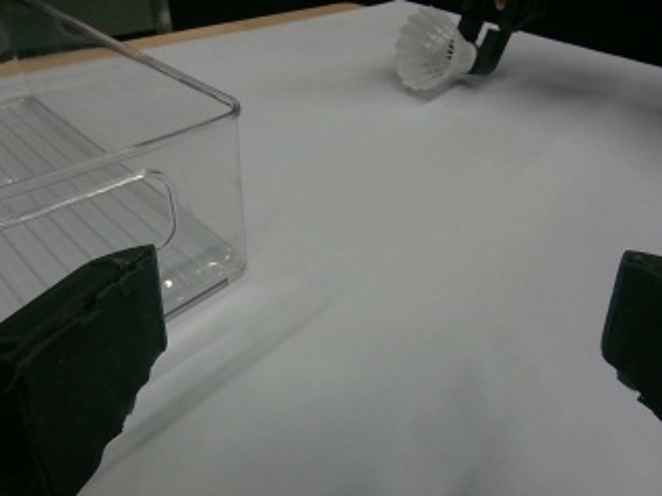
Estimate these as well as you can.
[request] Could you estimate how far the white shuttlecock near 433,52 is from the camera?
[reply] About 38.1 centimetres.
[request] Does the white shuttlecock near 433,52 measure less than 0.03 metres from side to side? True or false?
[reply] False.
